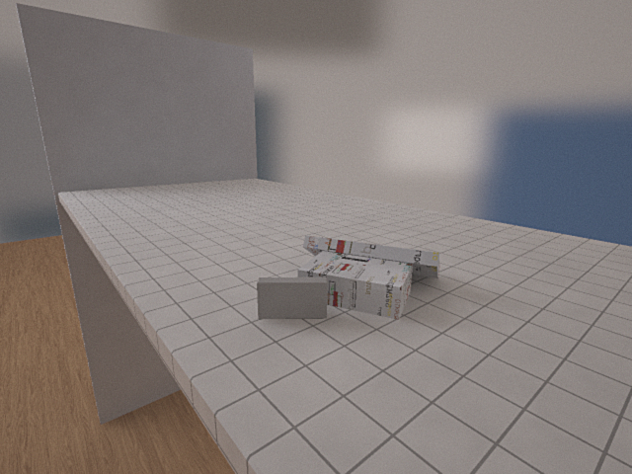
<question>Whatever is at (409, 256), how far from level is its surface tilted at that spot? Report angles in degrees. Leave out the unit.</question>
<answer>59</answer>
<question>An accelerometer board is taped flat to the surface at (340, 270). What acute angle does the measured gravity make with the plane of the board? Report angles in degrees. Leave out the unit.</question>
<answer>90</answer>
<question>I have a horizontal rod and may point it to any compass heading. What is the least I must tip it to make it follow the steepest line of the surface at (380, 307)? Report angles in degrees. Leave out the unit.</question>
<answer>90</answer>
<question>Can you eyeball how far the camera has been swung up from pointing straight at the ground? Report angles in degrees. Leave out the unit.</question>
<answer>74</answer>
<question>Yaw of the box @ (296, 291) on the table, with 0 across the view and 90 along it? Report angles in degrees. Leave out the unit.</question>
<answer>2</answer>
